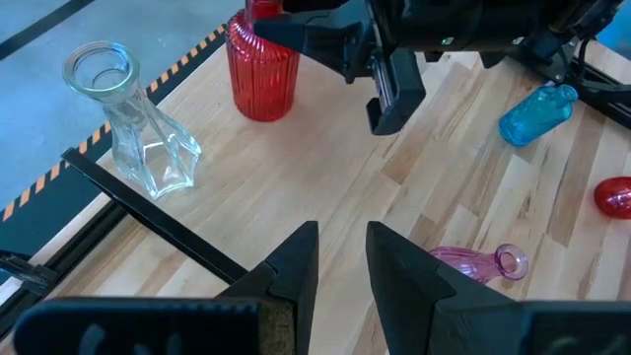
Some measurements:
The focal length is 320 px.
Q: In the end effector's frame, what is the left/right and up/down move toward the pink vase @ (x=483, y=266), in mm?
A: 162 millimetres right; 141 millimetres down
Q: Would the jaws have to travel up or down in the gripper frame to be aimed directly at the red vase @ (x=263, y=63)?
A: up
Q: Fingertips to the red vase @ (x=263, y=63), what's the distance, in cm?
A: 18.1 centimetres
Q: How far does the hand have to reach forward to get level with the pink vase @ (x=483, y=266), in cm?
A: 18.3 centimetres
